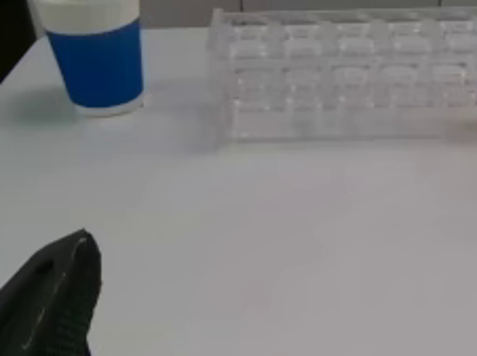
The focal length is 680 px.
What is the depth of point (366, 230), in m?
0.412
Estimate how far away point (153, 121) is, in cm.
53.0
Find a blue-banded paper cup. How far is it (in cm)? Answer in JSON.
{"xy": [91, 24], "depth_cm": 48.4}
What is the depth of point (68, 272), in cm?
10.6
